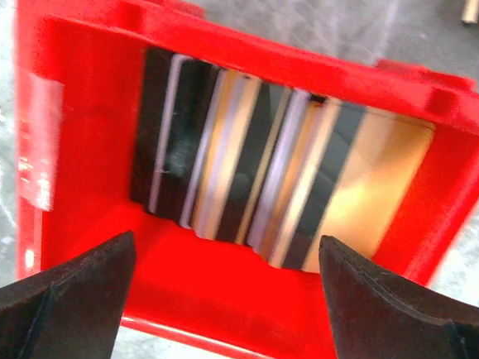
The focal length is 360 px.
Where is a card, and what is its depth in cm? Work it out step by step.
Location: (377, 146)
Opposite edges: (315, 176), (395, 213)
Size in pixels = √((395 − 315)² + (213 − 176)²) = 88 px
Real size ≈ 4.4 cm
Depth = focal length × real size / size in pixels = 360 × 4.4 / 88 = 18.0 cm
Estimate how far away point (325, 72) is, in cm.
10.2
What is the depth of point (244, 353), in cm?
16.7
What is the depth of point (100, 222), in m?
0.182
